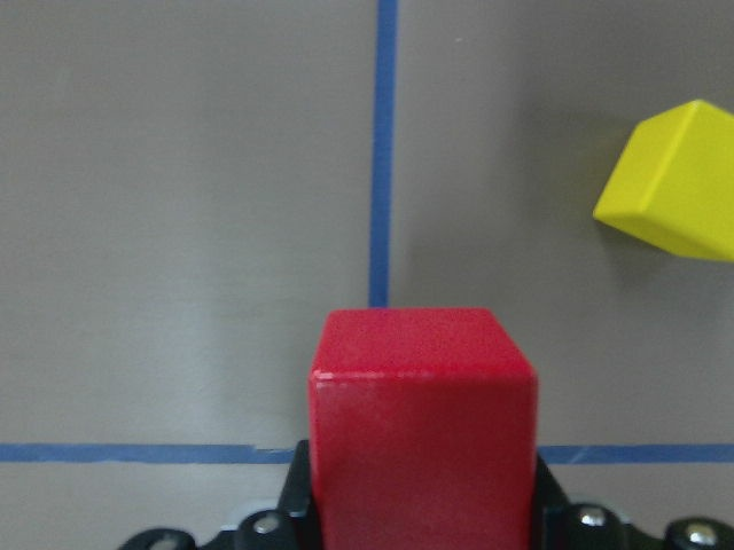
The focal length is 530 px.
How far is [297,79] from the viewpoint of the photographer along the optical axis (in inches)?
10.05

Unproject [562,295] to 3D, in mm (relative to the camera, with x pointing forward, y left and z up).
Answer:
(264, -95, -9)

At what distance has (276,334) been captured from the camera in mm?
268

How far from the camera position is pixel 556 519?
0.377 feet

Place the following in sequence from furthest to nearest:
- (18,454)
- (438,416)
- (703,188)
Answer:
(18,454) > (703,188) > (438,416)

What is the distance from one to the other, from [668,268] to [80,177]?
0.292 metres

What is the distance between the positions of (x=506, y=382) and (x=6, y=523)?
28.9 centimetres

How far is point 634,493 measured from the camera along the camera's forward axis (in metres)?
0.273

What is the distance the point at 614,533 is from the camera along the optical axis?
10.4 centimetres

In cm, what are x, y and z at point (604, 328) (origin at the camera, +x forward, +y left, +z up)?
(26.5, -11.7, -2.6)

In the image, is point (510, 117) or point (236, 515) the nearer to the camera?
point (510, 117)

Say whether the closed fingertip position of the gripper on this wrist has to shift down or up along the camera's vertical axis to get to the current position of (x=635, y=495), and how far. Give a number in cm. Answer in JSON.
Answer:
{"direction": "down", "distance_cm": 5.5}

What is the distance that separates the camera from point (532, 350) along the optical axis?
26.7cm

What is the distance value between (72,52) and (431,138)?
178 millimetres

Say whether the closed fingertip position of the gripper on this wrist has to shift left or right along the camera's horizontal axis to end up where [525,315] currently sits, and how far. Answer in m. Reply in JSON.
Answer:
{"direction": "right", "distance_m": 0.065}

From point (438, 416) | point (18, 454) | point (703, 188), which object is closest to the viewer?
point (438, 416)

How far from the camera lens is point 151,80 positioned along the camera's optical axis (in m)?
0.256

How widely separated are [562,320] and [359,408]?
6.46 inches

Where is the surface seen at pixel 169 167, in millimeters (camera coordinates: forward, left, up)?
(260, 98, 54)

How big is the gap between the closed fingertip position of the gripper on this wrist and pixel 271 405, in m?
0.128

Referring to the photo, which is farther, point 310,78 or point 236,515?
point 236,515

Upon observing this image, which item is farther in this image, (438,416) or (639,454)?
(639,454)

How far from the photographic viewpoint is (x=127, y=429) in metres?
0.274

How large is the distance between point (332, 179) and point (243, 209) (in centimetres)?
4.6

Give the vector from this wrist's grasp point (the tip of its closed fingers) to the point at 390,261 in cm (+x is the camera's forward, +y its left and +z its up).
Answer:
(10.3, 0.2, 6.5)

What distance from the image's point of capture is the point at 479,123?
25.6 centimetres
